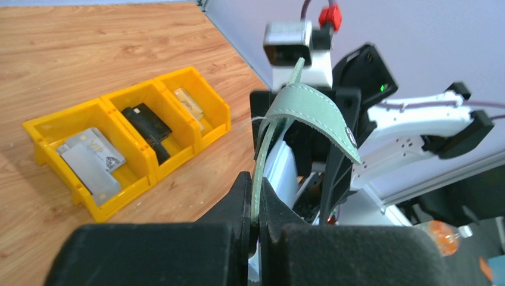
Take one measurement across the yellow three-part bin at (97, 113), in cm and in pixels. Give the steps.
Actual size ≈ 18.1 cm
Edge pixels: (104, 95), (164, 177)
Apparent size = √((164 − 104)² + (177 − 95)²) = 102 px
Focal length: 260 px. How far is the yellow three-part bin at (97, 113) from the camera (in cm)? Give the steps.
Distance from the camera = focal length × actual size / apparent size = 260 × 18.1 / 102 = 46.1 cm
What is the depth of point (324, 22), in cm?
22.9
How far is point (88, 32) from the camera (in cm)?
59.8
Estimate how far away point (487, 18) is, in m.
0.61
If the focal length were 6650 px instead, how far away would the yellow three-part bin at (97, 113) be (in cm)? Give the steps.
Distance from the camera = focal length × actual size / apparent size = 6650 × 18.1 / 102 = 1180.0 cm
